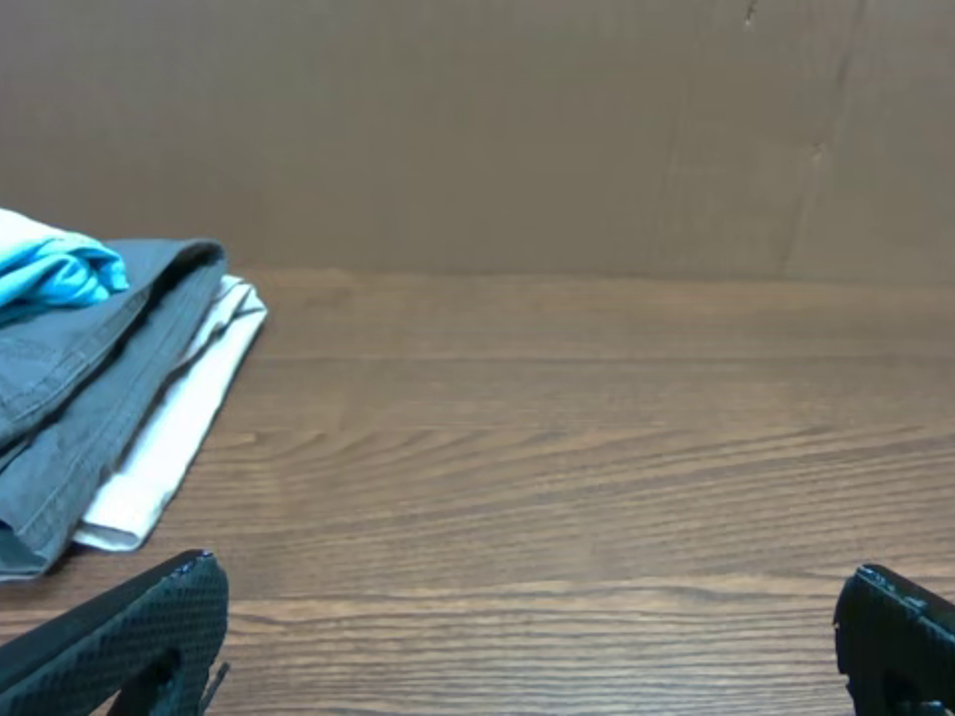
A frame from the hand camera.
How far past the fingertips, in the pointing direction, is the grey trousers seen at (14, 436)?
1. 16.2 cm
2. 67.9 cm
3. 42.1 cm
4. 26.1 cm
1

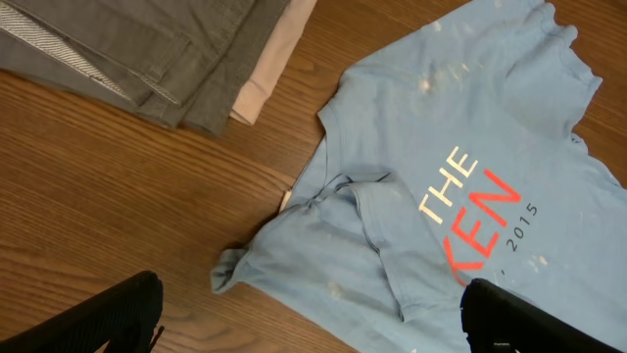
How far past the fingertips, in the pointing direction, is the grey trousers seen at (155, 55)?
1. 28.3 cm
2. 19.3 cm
2

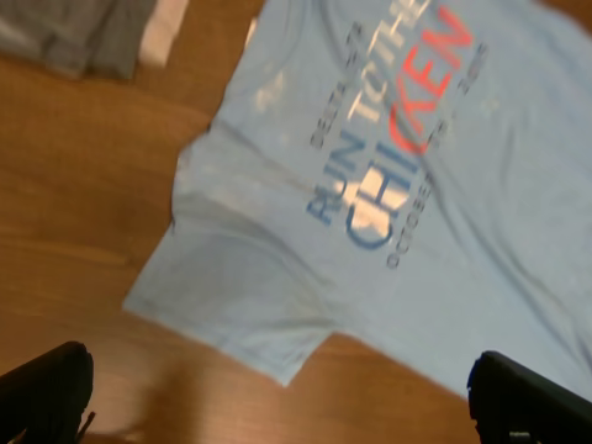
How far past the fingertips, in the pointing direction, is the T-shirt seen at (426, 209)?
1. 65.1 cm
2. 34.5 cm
2

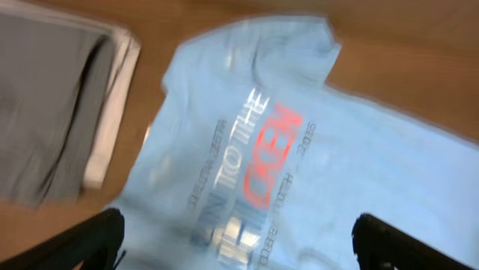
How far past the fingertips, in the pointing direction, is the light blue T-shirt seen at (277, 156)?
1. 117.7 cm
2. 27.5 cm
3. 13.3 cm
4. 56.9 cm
2

